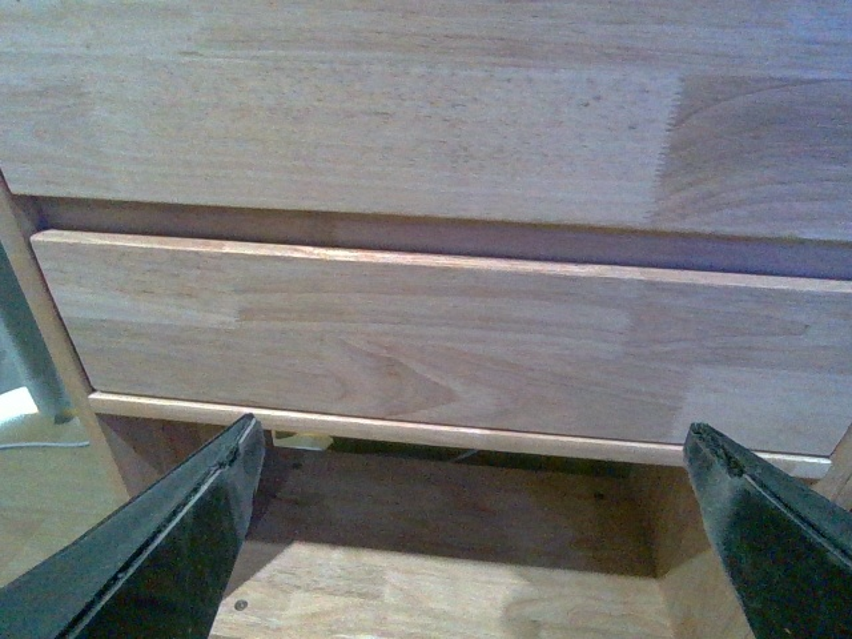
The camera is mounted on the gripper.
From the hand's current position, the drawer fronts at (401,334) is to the left.
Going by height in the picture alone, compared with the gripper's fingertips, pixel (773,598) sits lower.
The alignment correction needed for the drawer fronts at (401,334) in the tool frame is 2.3 centimetres to the left and 9.7 centimetres down.
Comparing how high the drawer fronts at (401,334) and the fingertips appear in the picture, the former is higher.
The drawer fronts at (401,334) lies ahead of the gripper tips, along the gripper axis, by 20.1 centimetres.
